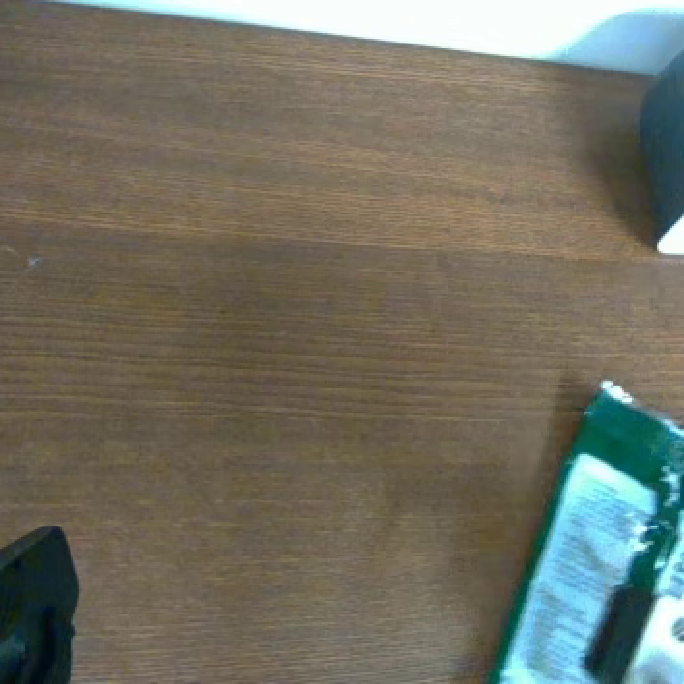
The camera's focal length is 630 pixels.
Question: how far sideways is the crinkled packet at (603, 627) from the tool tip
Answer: My estimate is 12.1 cm right.

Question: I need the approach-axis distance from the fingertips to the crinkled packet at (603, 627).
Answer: 17.2 cm more.

